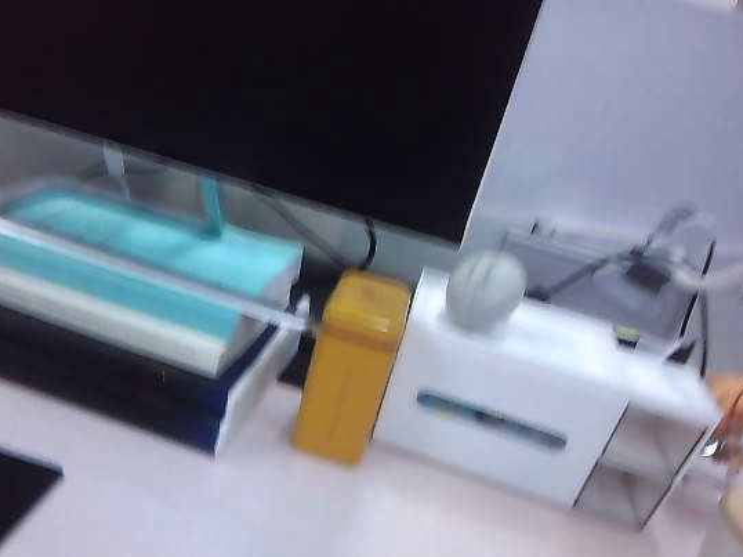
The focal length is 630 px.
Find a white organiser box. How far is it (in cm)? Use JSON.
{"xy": [536, 407], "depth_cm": 48.7}
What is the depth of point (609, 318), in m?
0.616
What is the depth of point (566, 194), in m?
0.685
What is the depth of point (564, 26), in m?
0.625
